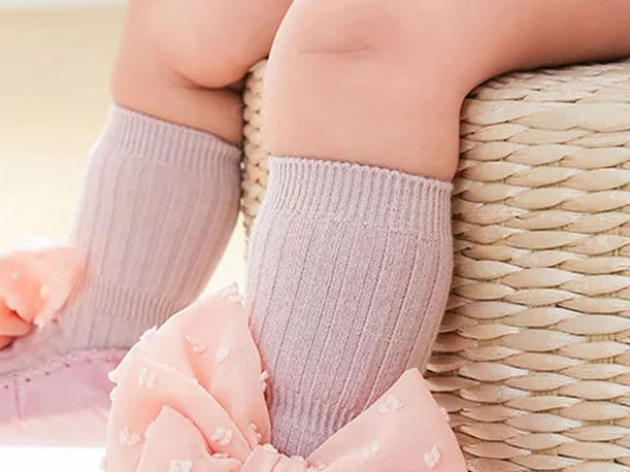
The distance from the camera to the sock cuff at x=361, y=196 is 33.0 inches.
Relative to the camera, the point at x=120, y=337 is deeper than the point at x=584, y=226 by 7.4 inches.
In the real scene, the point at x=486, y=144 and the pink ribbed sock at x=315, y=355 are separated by 3.8 inches, point to point.
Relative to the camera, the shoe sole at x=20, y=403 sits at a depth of 40.3 inches.
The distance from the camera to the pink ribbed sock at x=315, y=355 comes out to 33.2 inches.
